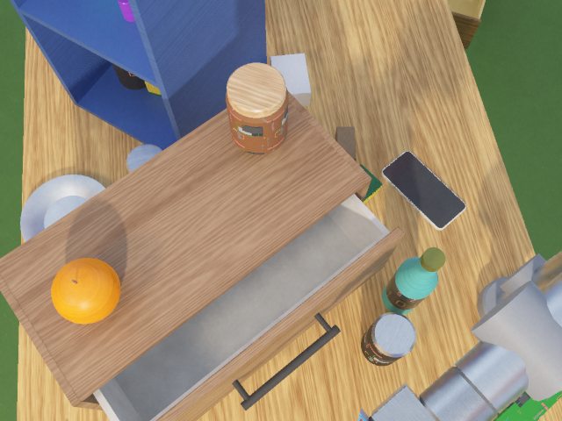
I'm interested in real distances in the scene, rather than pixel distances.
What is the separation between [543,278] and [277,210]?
392mm

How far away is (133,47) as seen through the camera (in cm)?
81.0

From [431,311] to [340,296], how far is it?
290 mm

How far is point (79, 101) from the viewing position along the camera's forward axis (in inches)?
42.57

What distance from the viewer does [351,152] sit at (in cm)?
101.5

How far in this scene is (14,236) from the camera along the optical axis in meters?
1.868

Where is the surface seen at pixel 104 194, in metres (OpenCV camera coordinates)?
(-0.214, -0.020, 0.666)

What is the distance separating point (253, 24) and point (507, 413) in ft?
2.408

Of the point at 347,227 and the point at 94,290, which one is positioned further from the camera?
the point at 347,227

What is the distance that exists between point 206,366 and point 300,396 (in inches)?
8.54

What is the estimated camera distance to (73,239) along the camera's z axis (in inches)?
25.35

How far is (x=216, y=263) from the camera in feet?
2.078

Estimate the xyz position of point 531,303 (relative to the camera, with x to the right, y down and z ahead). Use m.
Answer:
(0.225, 0.083, 0.492)

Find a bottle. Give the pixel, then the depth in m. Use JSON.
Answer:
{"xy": [413, 281], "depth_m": 0.791}

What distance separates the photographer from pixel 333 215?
0.805 metres

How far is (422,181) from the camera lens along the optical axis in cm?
102.3

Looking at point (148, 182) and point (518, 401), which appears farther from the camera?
point (518, 401)

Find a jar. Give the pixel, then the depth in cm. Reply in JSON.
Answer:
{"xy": [257, 108], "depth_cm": 59.6}

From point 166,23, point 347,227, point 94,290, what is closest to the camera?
point 94,290
